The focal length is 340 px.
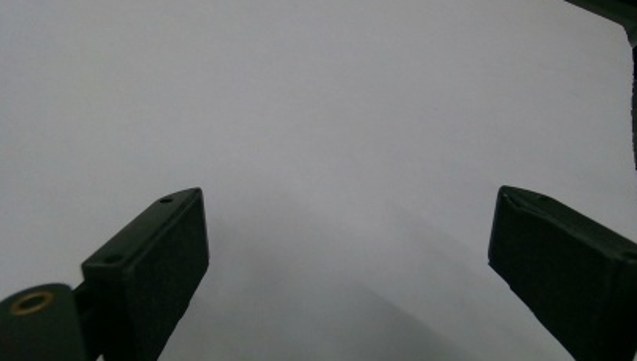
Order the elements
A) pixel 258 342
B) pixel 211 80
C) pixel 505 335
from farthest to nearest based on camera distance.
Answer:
1. pixel 211 80
2. pixel 505 335
3. pixel 258 342

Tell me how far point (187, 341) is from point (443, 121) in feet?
0.558

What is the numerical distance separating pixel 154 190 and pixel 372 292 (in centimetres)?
9.4

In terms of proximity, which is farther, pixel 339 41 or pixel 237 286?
pixel 339 41

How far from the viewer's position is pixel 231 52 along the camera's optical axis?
196 mm

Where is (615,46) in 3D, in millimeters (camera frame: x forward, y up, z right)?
(330, 131, 290)

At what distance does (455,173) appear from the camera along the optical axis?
176 millimetres

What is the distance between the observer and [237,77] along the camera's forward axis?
184 millimetres

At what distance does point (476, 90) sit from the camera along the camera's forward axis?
22.8cm

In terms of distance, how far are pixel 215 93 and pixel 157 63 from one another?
36mm

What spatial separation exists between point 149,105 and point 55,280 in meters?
0.085

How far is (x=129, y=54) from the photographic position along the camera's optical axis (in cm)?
17.7

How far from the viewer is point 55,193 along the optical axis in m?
0.125

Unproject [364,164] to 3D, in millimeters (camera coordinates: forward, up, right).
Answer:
(167, 8, 23)

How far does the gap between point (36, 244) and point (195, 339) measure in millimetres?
63

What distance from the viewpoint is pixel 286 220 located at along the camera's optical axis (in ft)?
0.456

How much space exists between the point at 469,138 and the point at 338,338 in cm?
13.7

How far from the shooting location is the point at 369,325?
0.122 m

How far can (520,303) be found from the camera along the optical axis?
13.7cm

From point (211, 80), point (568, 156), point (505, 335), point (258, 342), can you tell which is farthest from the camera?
point (568, 156)

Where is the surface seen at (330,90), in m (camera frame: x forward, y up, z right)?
(0.194, 0.051, 0.007)

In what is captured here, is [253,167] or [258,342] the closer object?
[258,342]

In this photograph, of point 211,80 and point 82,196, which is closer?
point 82,196
